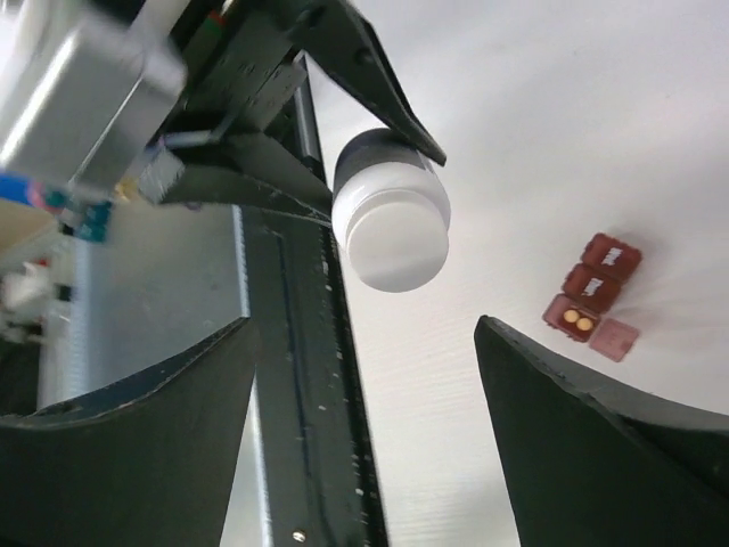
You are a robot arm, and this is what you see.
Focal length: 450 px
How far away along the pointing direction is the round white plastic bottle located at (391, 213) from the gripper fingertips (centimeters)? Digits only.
4
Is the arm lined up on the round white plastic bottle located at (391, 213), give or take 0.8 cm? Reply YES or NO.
NO.
